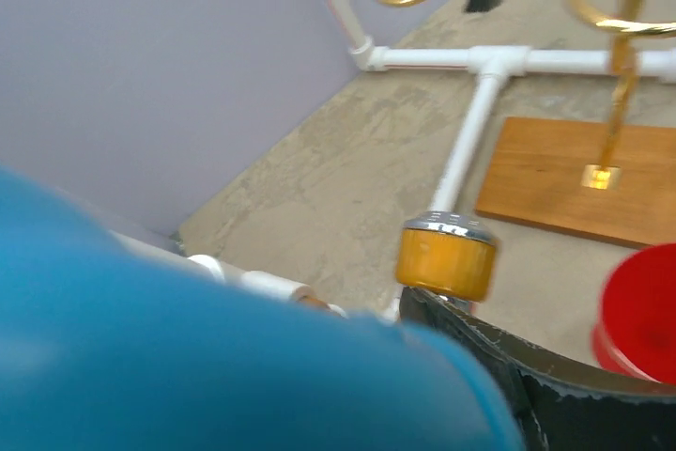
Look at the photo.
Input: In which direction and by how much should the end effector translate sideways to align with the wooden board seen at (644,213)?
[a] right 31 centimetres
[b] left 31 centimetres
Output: [a] right 31 centimetres
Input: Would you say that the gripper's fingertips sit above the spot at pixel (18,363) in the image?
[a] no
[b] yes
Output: [b] yes
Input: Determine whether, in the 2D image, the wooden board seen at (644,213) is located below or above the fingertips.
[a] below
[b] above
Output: [b] above
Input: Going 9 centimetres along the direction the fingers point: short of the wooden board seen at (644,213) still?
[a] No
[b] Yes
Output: [b] Yes
